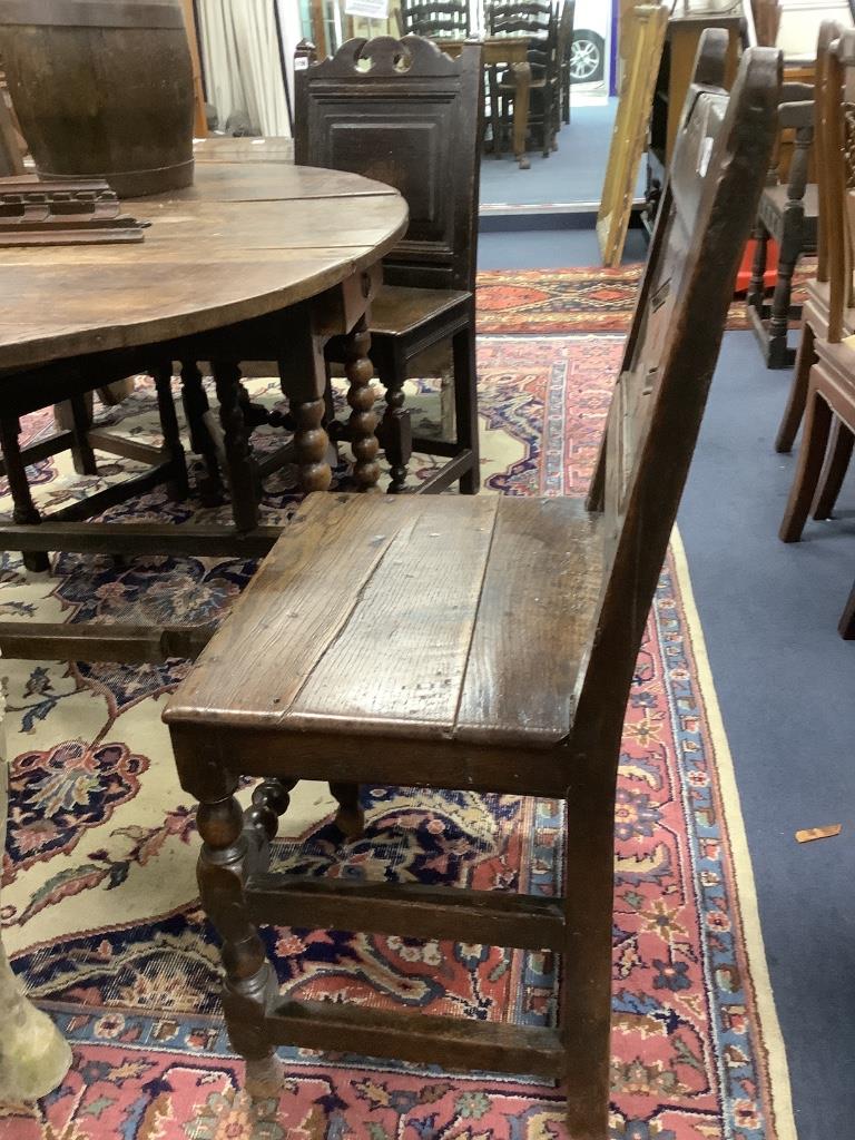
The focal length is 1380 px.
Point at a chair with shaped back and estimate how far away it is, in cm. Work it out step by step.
Location: (439, 186)
Endpoints: (387, 39), (449, 483)
Apparent span = √((449 - 387)² + (483 - 39)²) = 448 px
Physical span ≈ 83.6 cm
Depth = focal length × physical span / apparent span = 1380 × 83.6 / 448 = 257.5 cm
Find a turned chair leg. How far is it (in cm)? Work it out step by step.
Location: (238, 929)
Endpoints: (223, 775), (258, 1094)
Apparent span = √((258 - 223)² + (1094 - 775)²) = 321 px
Physical span ≈ 35.3 cm
Depth = focal length × physical span / apparent span = 1380 × 35.3 / 321 = 151.8 cm
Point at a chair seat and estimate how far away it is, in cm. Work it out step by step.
Location: (411, 622)
Endpoints: (192, 670), (599, 585)
Apparent span = √((599 - 192)² + (670 - 585)²) = 416 px
Physical span ≈ 45.5 cm
Depth = focal length × physical span / apparent span = 1380 × 45.5 / 416 = 150.9 cm
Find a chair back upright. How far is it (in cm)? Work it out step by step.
Location: (672, 360)
Endpoints: (587, 753), (747, 51)
Apparent span = √((747 - 587)² + (753 - 51)²) = 720 px
Physical span ≈ 66.6 cm
Depth = focal length × physical span / apparent span = 1380 × 66.6 / 720 = 127.6 cm
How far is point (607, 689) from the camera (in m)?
1.343
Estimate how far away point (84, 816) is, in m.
1.989
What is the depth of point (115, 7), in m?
1.896
